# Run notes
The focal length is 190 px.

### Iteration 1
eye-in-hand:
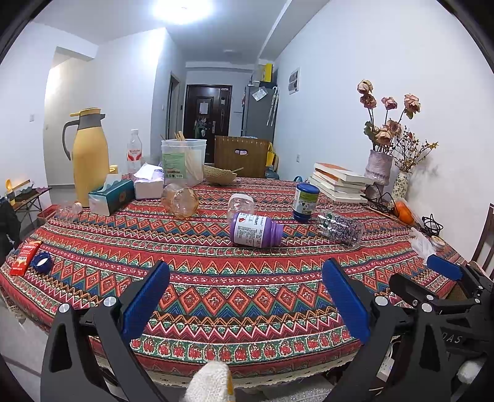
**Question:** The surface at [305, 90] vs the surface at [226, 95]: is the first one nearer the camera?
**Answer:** Yep


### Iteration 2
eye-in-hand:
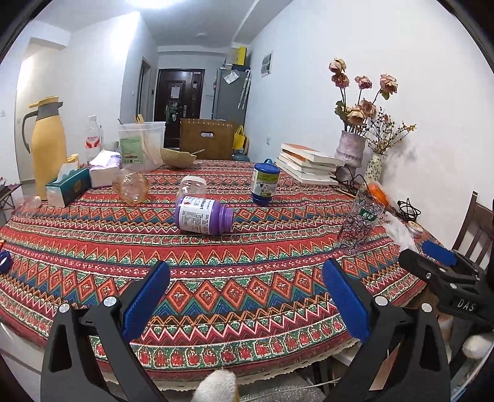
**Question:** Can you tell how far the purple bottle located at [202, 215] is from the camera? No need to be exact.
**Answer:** 1 foot

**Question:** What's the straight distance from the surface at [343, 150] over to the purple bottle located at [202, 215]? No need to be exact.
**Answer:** 2 feet

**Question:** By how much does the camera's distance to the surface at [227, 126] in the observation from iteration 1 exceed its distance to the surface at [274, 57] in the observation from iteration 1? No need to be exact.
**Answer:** 6 feet

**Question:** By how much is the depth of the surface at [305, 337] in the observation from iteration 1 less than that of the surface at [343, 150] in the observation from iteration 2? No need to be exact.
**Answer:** 2 feet

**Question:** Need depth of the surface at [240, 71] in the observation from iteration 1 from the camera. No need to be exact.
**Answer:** 13 feet

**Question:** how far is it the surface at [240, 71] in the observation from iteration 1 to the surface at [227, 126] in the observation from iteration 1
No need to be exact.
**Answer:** 5 feet

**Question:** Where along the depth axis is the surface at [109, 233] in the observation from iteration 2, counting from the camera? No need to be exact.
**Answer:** 1 foot

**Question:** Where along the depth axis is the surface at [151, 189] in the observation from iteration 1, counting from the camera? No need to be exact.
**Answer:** 2 feet

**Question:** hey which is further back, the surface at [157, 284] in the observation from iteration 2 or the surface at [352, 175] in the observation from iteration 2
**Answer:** The surface at [352, 175] in the observation from iteration 2

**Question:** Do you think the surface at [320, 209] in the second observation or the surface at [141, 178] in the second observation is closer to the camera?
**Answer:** The surface at [141, 178] in the second observation

